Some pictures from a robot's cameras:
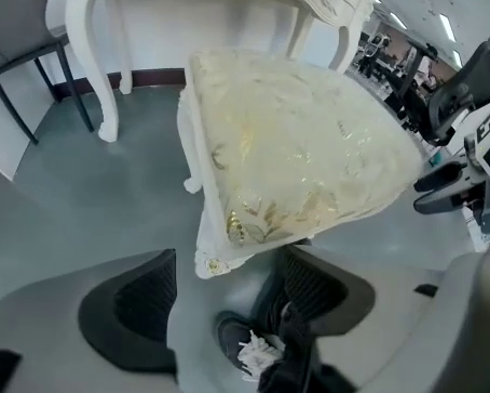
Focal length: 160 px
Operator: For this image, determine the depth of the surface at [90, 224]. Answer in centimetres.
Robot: 38.9cm
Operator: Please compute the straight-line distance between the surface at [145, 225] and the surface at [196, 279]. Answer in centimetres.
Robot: 21.6cm
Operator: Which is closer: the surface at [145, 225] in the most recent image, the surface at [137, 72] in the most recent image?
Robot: The surface at [145, 225] in the most recent image
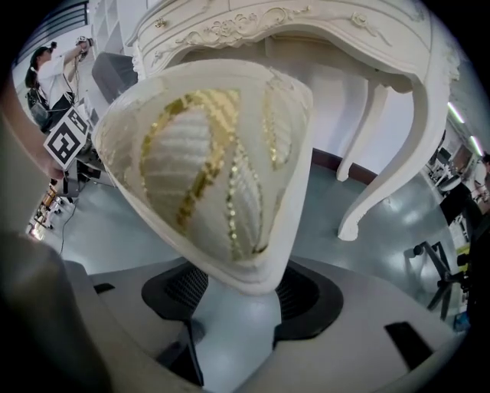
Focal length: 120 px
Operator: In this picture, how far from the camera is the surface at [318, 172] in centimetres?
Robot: 60.5cm
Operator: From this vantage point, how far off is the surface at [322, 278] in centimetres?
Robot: 4.7cm
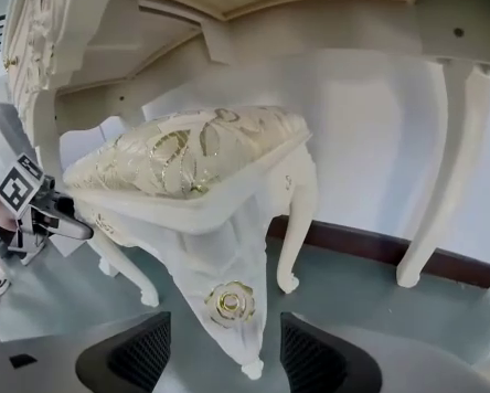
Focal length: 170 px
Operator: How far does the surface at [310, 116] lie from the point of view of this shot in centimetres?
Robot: 40.0cm
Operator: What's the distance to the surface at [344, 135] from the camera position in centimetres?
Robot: 38.5cm
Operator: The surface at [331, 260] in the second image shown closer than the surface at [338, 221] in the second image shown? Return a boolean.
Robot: True
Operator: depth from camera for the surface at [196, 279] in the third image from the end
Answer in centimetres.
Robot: 41.5cm
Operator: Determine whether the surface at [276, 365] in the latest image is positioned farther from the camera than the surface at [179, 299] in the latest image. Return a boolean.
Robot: False
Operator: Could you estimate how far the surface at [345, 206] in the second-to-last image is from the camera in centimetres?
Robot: 46.1cm
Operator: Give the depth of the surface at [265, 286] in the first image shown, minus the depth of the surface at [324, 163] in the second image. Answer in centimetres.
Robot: -16.0cm
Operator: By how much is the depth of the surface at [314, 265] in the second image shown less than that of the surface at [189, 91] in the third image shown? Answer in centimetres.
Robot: 41.7cm
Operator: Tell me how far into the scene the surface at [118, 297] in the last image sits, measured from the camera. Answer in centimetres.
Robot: 41.0cm
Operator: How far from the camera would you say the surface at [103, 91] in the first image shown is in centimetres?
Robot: 34.6cm
